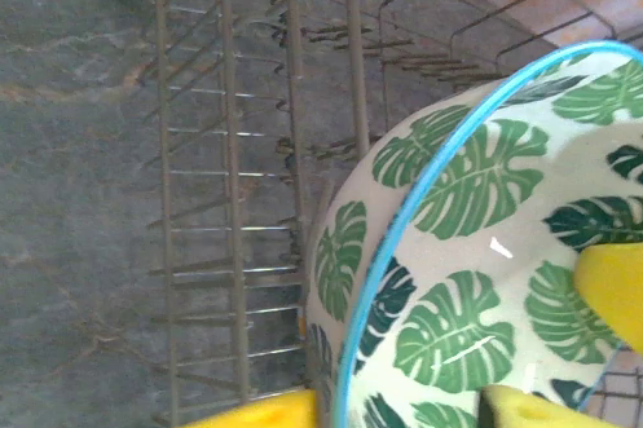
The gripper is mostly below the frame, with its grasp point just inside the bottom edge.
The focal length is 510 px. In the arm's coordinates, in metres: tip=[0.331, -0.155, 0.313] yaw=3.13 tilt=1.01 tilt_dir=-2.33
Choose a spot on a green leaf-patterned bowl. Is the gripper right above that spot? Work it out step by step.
Green leaf-patterned bowl: at (489, 290)
Spot straight below the gripper: (32, 364)
Gap right in the picture ≈ 0.076 m
Gap up in the picture ≈ 0.029 m
Picture right, in the arm's axes = (cos(yaw), sin(yaw)) = (cos(3.13), sin(3.13)) = (-1.000, 0.012)
Picture up, in the arm's axes = (-sin(yaw), cos(yaw)) = (-0.012, -1.000)
Move = gap right * picture right + gap up * picture up = 0.076 * (-1.000, 0.012) + 0.029 * (-0.012, -1.000) = (-0.076, -0.028) m
New position = tip + move = (0.331, -0.155) + (-0.076, -0.028) = (0.255, -0.183) m
Distance to move = sqrt((-0.076)^2 + (-0.028)^2) = 0.081 m
Lined up (within 0.02 m)? 0.081 >= 0.02, so no
